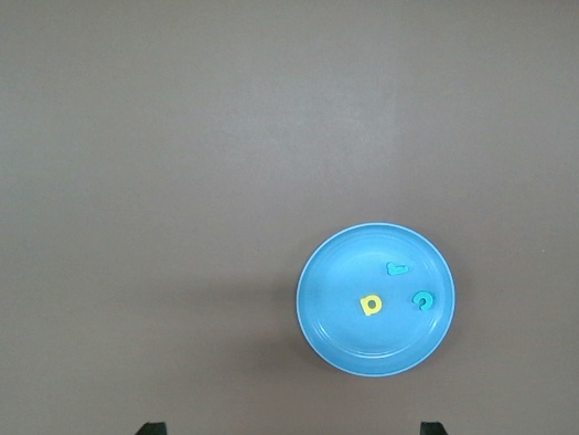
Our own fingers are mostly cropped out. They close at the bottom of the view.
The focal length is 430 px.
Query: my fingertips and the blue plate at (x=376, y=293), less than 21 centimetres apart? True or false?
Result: false
